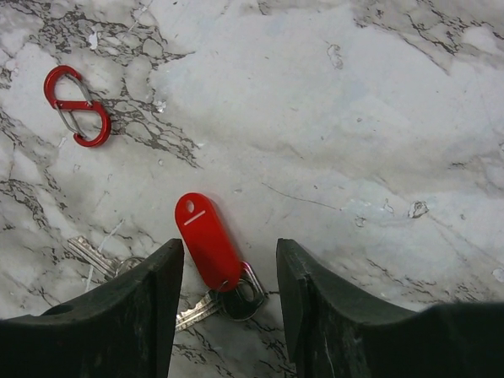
A hand reaching in from which edge of the photo is more likely to knock the red S-clip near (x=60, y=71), left or right?
left
Splitting the image with a vertical line between the red tag near (x=204, y=235) and the red S-clip, is the red S-clip in the right or left part?
left
